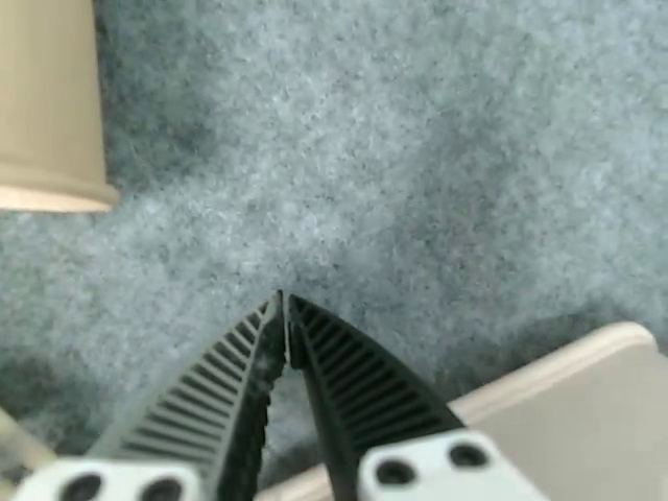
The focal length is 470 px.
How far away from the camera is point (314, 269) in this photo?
0.441 feet

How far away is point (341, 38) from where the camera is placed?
0.415ft

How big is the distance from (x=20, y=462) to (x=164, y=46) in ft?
0.369

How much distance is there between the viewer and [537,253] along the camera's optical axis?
0.150 m

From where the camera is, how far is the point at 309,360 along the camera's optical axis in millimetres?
104

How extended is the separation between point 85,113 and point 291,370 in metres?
0.086

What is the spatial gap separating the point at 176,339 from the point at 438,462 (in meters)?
0.082

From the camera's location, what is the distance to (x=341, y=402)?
0.293 feet

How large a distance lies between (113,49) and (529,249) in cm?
13.0

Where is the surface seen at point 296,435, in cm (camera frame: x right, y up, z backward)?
(-1.1, -5.5, -14.1)

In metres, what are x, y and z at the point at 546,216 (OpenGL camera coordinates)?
(0.067, 0.011, -0.149)

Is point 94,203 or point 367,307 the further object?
point 367,307

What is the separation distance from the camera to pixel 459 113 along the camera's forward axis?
13.7cm

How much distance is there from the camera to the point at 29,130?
67 millimetres

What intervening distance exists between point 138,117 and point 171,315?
5.2cm

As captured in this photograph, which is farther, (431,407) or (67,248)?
(67,248)

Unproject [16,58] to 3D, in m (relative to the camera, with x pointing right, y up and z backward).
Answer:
(-0.044, 0.027, -0.066)

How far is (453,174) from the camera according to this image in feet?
0.458

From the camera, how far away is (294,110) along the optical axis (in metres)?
0.127

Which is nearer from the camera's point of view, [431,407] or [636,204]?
[431,407]

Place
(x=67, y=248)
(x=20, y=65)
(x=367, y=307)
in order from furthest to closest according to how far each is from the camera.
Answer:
(x=367, y=307) → (x=67, y=248) → (x=20, y=65)

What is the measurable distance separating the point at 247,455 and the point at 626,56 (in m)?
0.156

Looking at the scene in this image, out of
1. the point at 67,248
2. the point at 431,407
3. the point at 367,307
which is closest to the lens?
the point at 431,407
